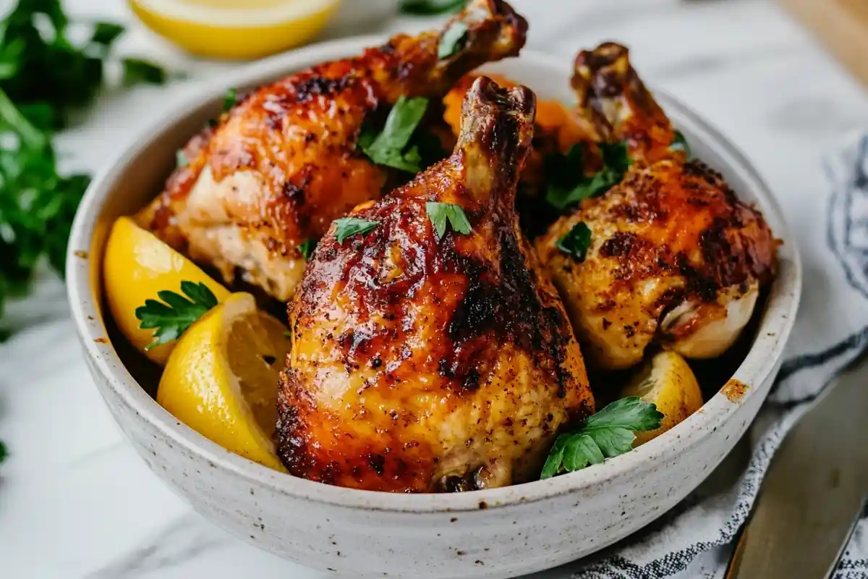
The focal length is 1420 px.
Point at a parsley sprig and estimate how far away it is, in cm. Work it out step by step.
Pixel: (602, 436)
Edge pixels: (539, 474), (656, 406)
Span in the image = √((656 - 539)² + (474 - 406)²) = 135 px
Physical span ≈ 4.0 cm
Depth = focal length · physical span / span in the image = 1420 · 4.0 / 135 = 42.1 cm
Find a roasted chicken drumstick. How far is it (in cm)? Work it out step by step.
Pixel: (433, 331)
Edge pixels: (385, 487), (506, 91)
Span in the image = √((506 - 385)² + (487 - 91)²) = 414 px
Physical span ≈ 12.3 cm
Depth = focal length · physical span / span in the image = 1420 · 12.3 / 414 = 42.2 cm
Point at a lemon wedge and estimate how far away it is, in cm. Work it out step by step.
Pixel: (228, 378)
Edge pixels: (226, 299), (231, 451)
Span in the image = √((231 - 226)² + (451 - 299)²) = 152 px
Physical span ≈ 4.8 cm
Depth = focal length · physical span / span in the image = 1420 · 4.8 / 152 = 44.8 cm
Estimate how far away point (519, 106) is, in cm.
44.9
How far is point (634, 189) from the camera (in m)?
0.477
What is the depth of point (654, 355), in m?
0.469
